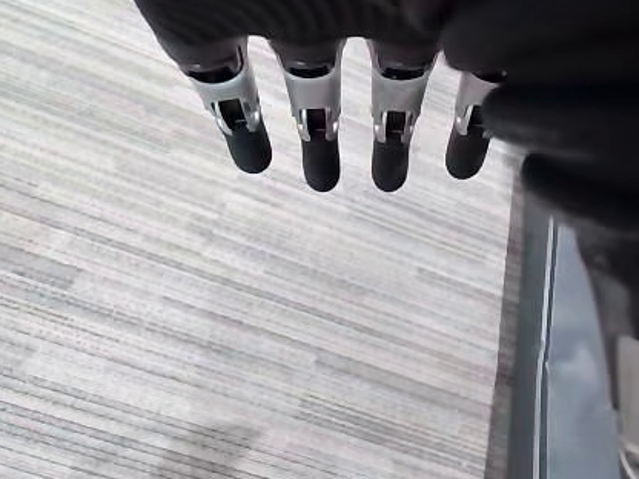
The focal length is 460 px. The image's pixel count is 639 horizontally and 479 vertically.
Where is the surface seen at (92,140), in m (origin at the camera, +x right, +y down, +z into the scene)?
(-0.330, -0.142, 0.755)

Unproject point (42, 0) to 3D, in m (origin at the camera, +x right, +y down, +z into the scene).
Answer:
(-0.454, -0.391, 0.881)

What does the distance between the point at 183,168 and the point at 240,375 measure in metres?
0.34

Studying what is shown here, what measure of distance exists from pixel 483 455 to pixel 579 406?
0.505ft

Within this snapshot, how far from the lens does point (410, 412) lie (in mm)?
609

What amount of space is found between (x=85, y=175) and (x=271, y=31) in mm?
704

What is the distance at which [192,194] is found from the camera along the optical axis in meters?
0.73

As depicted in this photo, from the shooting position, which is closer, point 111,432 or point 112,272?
point 111,432

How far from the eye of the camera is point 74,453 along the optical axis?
53.3cm

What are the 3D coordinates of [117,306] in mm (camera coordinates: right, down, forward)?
(-257, 89, 628)

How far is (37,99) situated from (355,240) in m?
0.52

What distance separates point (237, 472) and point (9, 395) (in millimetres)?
270

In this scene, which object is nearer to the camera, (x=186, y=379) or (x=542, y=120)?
(x=542, y=120)

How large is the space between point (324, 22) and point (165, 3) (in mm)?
28

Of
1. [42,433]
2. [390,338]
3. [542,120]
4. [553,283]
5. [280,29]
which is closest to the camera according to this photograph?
[542,120]

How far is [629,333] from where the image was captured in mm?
68

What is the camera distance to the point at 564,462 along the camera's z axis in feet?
1.54

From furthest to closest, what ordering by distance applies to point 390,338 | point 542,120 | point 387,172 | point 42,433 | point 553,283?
point 390,338 > point 553,283 > point 42,433 > point 387,172 > point 542,120

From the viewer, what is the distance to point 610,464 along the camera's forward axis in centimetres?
47.3

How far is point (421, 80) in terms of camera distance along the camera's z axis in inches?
5.51

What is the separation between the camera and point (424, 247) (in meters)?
0.77

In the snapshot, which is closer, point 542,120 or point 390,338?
point 542,120

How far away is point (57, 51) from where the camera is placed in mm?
830
